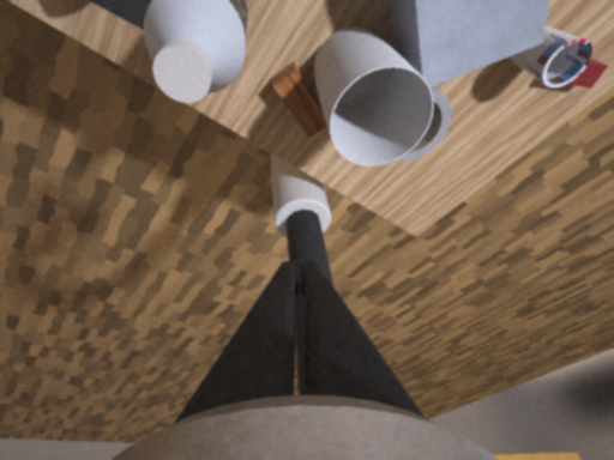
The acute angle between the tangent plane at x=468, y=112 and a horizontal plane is 0 degrees.
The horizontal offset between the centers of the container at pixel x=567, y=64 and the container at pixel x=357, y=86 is 8.4 in.
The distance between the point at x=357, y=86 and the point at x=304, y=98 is 2.9 in.
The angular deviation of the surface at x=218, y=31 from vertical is 27 degrees.
